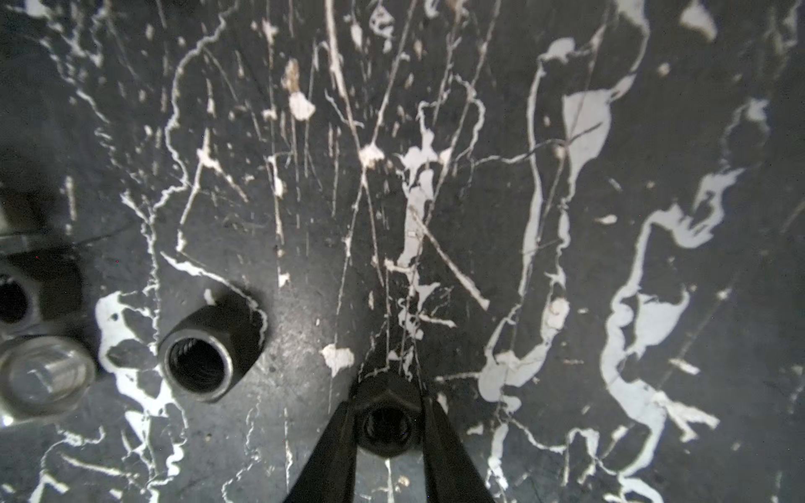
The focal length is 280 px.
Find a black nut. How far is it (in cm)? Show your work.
Position in the image: (387, 397)
Opposite edges: (356, 417), (421, 411)
Apparent span = sqrt((421 - 356)^2 + (417 - 411)^2) = 65 px
Physical span ≈ 2.0 cm
Distance = focal length * physical span / apparent span = 280 * 2.0 / 65 = 8.6 cm
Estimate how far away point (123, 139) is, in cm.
8.3
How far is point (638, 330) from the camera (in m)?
0.089
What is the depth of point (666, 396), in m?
0.093
